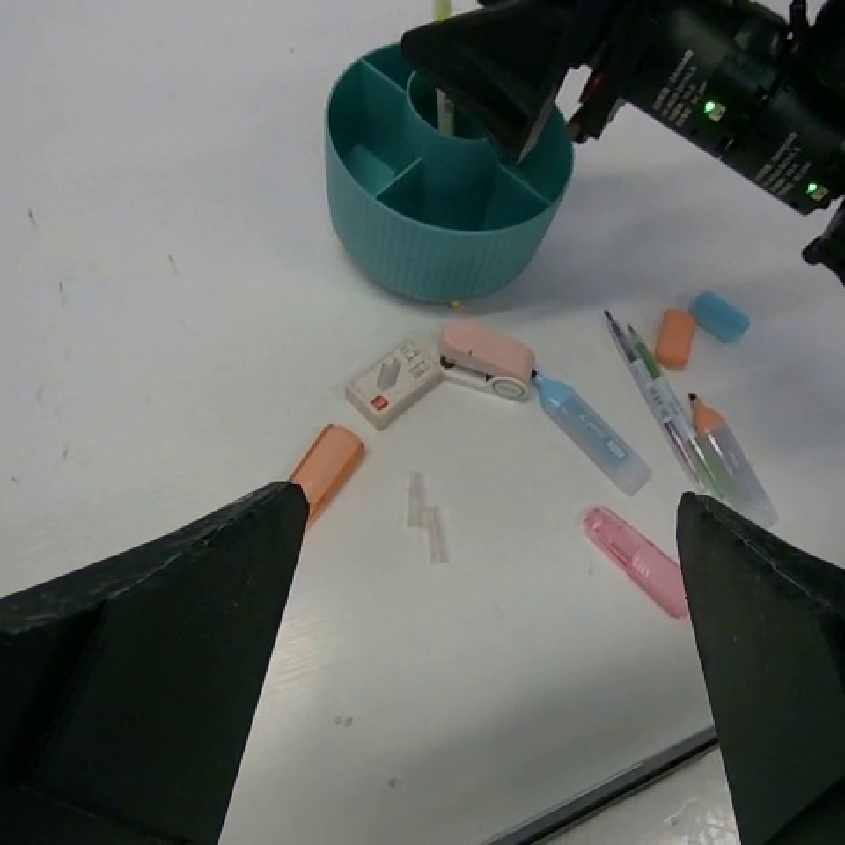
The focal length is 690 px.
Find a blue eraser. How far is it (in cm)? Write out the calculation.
Position in the image: (712, 312)
Opposite edges: (694, 301), (742, 333)
Size in pixels = sqrt((742 - 694)**2 + (333 - 301)**2) = 58 px
Real size ~ 4.2 cm
Distance = focal length * real size / size in pixels = 690 * 4.2 / 58 = 50.0 cm
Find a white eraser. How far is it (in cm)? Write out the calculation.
Position in the image: (405, 374)
Opposite edges: (360, 411), (428, 356)
Size in pixels = sqrt((428 - 360)**2 + (411 - 356)**2) = 87 px
Real size ~ 5.6 cm
Distance = focal length * real size / size in pixels = 690 * 5.6 / 87 = 44.4 cm
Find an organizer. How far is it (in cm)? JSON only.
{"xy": [449, 189], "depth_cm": 41.0}
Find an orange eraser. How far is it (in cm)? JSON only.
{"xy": [676, 333], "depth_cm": 48.6}
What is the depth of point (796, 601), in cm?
8.7
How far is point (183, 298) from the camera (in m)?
0.426
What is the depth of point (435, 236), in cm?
38.2
